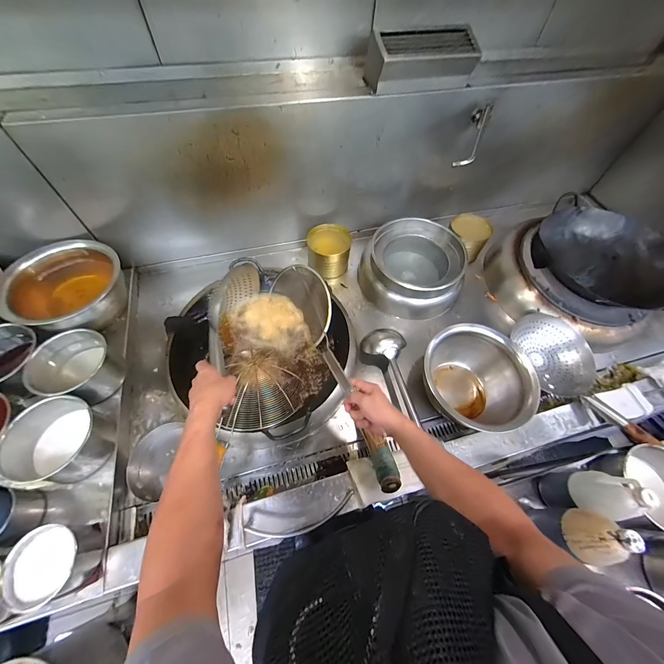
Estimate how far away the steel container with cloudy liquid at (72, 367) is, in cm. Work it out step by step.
Edge pixels: (21, 370), (123, 370)
Real size ≈ 27.0 cm
Apparent size = 123 − 21 = 102 px
Focal length ≈ 290 px
Depth = focal length × real size ÷ apparent size = 290 × 27.0 ÷ 102 = 76.8 cm
